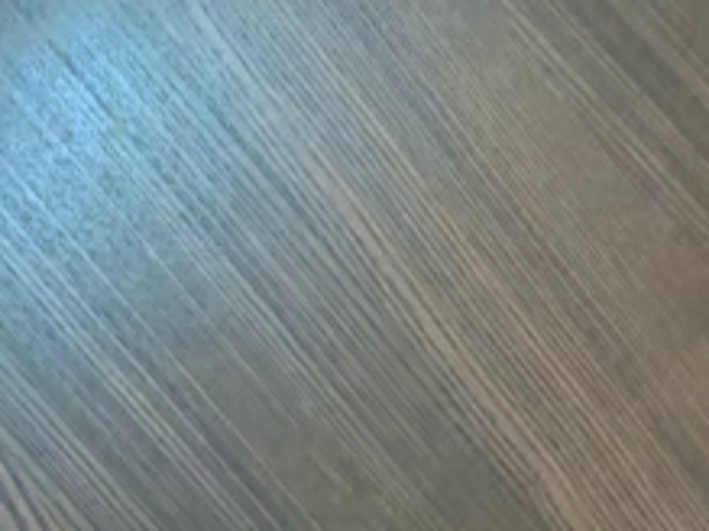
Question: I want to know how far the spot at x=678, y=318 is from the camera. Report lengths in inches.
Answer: 14.3 inches.

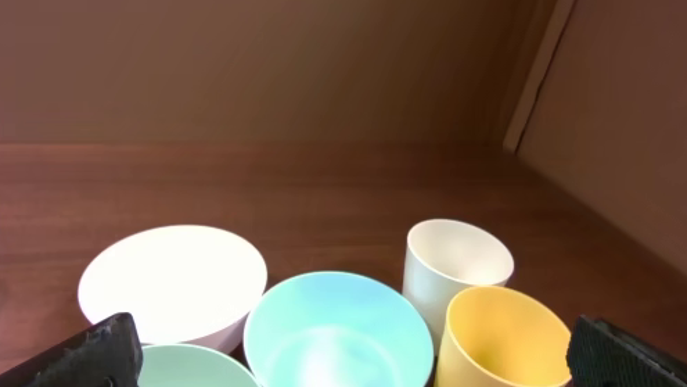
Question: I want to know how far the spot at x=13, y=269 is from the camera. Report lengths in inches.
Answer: 14.5 inches.

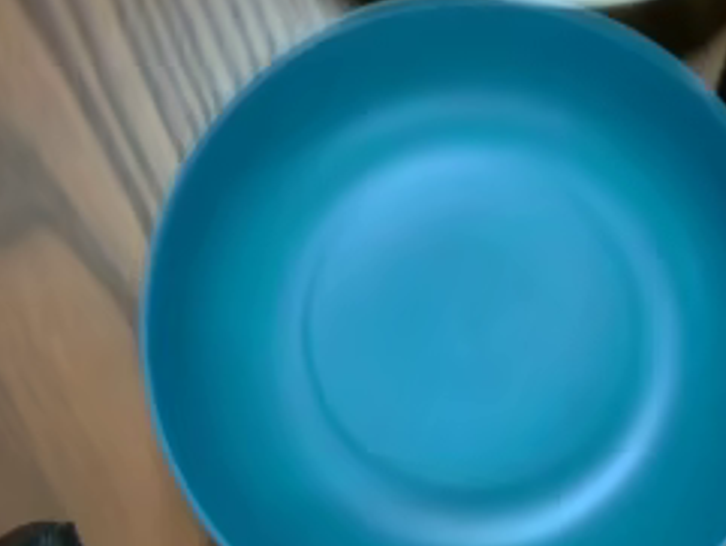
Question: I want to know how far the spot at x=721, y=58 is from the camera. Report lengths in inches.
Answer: 14.0 inches.

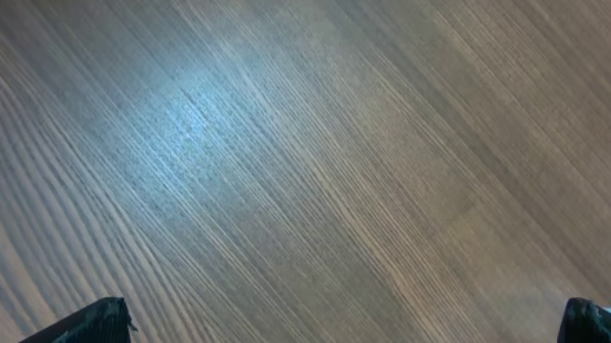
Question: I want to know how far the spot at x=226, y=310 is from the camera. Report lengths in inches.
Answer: 12.8 inches.

